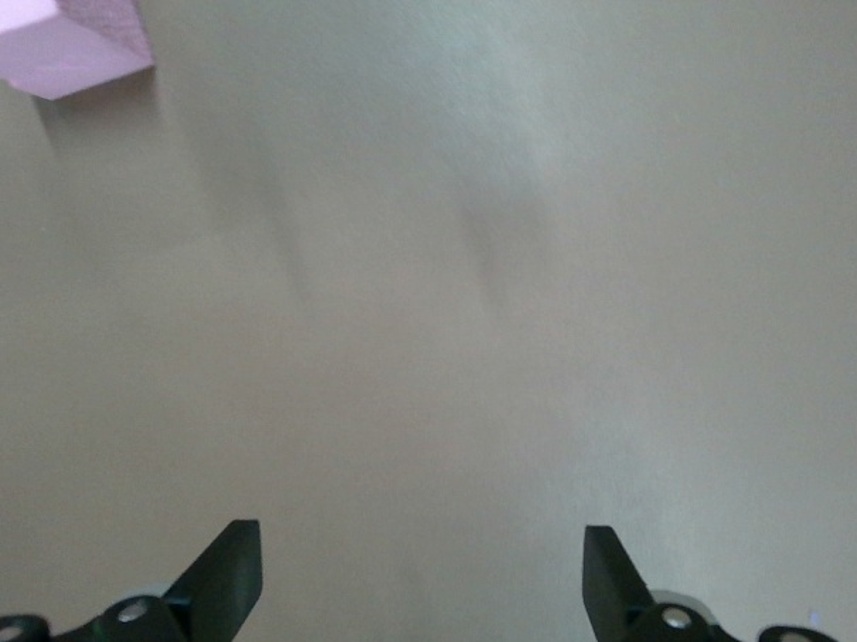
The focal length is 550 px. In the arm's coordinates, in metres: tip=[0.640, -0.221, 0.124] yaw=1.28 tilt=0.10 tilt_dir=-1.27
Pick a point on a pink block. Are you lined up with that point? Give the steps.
Pink block: pixel (64, 48)
Spot straight below the gripper: (458, 428)
Gap right in the picture: about -0.170 m
Gap up in the picture: about 0.185 m
Picture right, in the arm's axes = (cos(yaw), sin(yaw)) = (cos(1.28), sin(1.28)) = (0.287, 0.958)
Picture up, in the arm's axes = (-sin(yaw), cos(yaw)) = (-0.958, 0.287)
Move = gap right * picture right + gap up * picture up = -0.170 * (0.287, 0.958) + 0.185 * (-0.958, 0.287) = (-0.226, -0.110) m
New position = tip + move = (0.640, -0.221) + (-0.226, -0.110) = (0.414, -0.331) m
Distance to move = sqrt((-0.226)^2 + (-0.110)^2) = 0.251 m
Lined up (within 0.02 m)? 0.251 >= 0.02, so no
